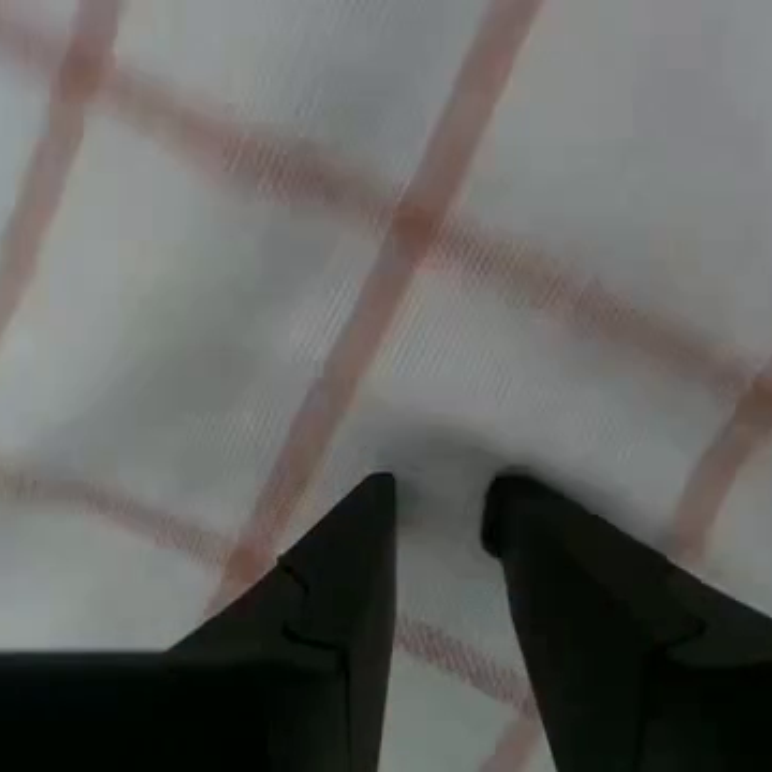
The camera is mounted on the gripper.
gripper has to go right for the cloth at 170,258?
no
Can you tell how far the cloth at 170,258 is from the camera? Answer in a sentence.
The distance between the lens and the cloth at 170,258 is 10.1 cm.
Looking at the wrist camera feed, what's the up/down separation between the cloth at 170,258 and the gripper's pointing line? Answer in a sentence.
The gripper's vertical error to the cloth at 170,258, expressed in its own frame, is 3.8 cm up.
